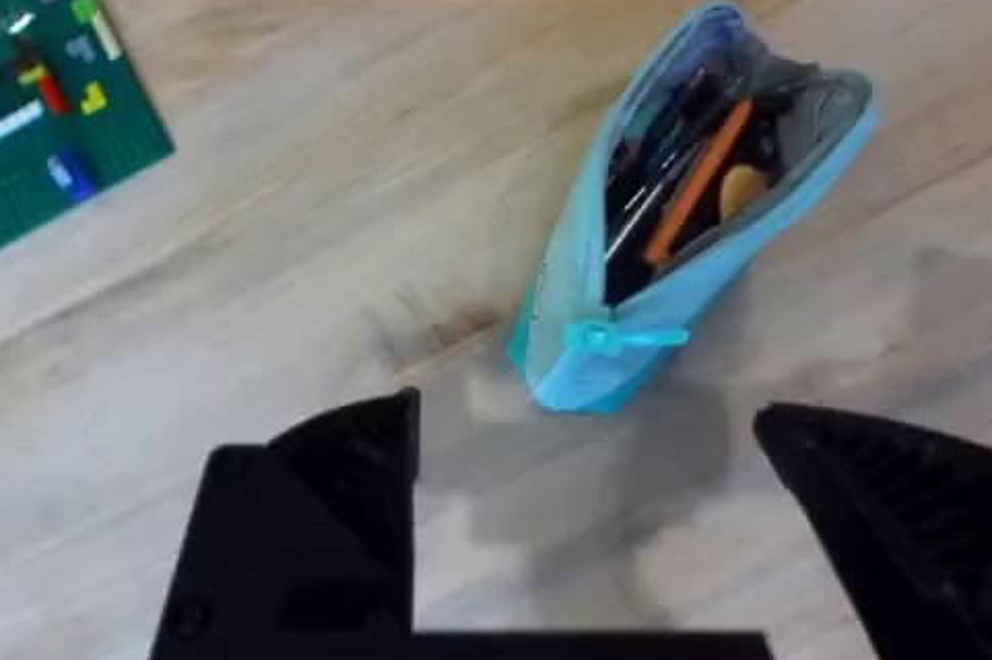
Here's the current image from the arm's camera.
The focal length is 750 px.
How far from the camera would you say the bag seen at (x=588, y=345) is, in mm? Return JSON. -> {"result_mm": 374}
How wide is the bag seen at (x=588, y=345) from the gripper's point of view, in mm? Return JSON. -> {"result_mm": 97}
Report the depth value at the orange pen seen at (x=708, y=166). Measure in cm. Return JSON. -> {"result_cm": 43.2}
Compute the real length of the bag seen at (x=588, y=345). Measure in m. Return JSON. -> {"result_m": 0.231}
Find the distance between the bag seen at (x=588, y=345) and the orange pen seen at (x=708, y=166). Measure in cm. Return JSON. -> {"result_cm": 14.5}
